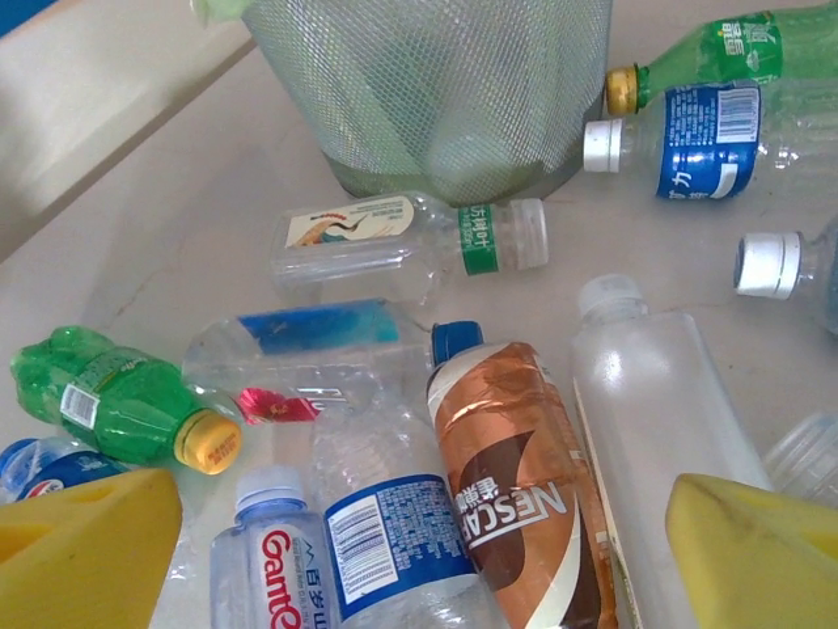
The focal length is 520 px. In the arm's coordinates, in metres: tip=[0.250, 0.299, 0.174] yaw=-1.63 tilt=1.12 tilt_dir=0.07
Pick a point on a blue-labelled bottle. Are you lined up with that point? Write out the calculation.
Blue-labelled bottle: at (386, 526)
Spot straight below the gripper: (506, 595)
Offset right in the image ≈ -0.042 m
Offset up in the image ≈ 0.023 m
Image right, in the arm's axes = (cos(yaw), sin(yaw)) = (cos(-1.63), sin(-1.63)) = (-0.059, -0.998)
Image up, in the arm's axes = (-sin(yaw), cos(yaw)) = (0.998, -0.059)
Move = offset right × image right + offset up × image up = -0.042 × (-0.059, -0.998) + 0.023 × (0.998, -0.059) = (0.025, 0.041) m
Target = tip + move = (0.250, 0.299) + (0.025, 0.041) = (0.275, 0.340) m
Distance to move = √(0.025² + 0.041²) = 0.048 m
Lined up (within 0.02 m)? 0.048 ≥ 0.02, so no
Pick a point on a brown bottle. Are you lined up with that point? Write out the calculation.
Brown bottle: at (515, 489)
Spot straight below the gripper: (506, 595)
Offset right in the image ≈ 0.008 m
Offset up in the image ≈ 0.033 m
Image right, in the arm's axes = (cos(yaw), sin(yaw)) = (cos(-1.63), sin(-1.63)) = (-0.059, -0.998)
Image up, in the arm's axes = (-sin(yaw), cos(yaw)) = (0.998, -0.059)
Move = offset right × image right + offset up × image up = 0.008 × (-0.059, -0.998) + 0.033 × (0.998, -0.059) = (0.032, -0.010) m
Target = tip + move = (0.250, 0.299) + (0.032, -0.010) = (0.282, 0.289) m
Distance to move = √(0.032² + (-0.010)²) = 0.034 m
Lined up (within 0.02 m)? 0.034 ≥ 0.02, so no
